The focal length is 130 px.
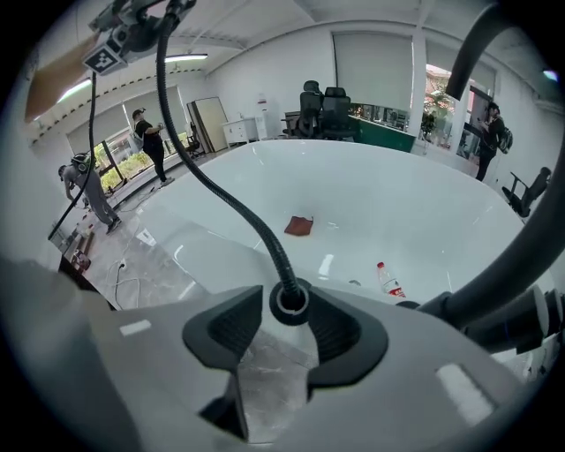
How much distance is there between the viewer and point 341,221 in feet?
2.36

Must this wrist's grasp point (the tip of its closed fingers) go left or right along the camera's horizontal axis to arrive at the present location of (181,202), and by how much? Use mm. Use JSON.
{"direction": "left", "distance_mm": 399}

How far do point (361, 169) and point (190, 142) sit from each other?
15.924 ft

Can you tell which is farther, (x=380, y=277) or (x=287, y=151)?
(x=287, y=151)

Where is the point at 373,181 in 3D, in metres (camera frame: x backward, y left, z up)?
(-0.565, -0.430, 0.200)

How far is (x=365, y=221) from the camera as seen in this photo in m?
0.66

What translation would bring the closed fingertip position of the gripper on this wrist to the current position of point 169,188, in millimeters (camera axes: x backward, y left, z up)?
(-292, 433, 181)

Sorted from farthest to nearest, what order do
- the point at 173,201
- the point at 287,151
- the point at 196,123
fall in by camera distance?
1. the point at 196,123
2. the point at 287,151
3. the point at 173,201

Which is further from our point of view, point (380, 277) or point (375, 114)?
point (375, 114)

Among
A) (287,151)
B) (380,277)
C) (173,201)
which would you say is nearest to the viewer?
(173,201)

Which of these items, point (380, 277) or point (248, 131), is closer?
point (380, 277)

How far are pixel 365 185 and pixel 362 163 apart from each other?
4.32 inches

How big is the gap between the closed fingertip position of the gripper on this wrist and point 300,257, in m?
0.56

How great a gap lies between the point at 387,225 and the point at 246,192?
79.5 cm

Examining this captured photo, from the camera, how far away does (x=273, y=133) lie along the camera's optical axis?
3.17 meters

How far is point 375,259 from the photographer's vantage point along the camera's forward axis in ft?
1.90

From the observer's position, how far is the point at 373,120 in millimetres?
2189

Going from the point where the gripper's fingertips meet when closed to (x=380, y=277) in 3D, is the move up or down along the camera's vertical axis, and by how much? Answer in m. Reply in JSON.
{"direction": "down", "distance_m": 0.203}

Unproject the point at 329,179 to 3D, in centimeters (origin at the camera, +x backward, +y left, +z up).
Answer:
(-66.5, -23.1, 22.6)

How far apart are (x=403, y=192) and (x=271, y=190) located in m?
0.73

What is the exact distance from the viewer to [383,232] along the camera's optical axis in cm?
61.4

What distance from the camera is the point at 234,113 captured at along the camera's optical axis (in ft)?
10.95

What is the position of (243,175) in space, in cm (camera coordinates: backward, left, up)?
(-69.2, 23.8, 26.1)

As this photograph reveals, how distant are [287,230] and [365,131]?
2292mm

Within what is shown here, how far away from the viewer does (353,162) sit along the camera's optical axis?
1.890 feet

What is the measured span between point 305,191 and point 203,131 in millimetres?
4649

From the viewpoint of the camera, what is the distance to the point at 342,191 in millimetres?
657
